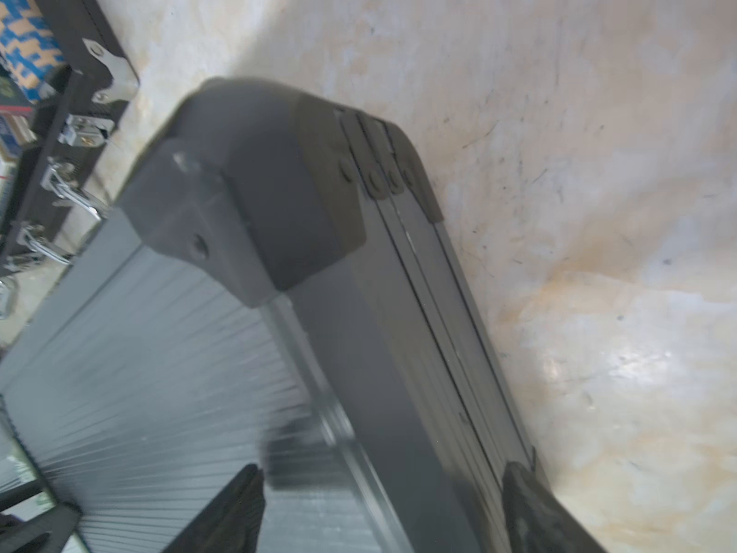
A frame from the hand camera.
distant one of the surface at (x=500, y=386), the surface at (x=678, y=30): the surface at (x=500, y=386)
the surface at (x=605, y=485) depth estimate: 0.141 metres
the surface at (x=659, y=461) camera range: 0.127 metres
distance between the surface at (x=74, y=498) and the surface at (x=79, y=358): 0.156 metres
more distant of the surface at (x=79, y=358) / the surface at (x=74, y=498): the surface at (x=74, y=498)
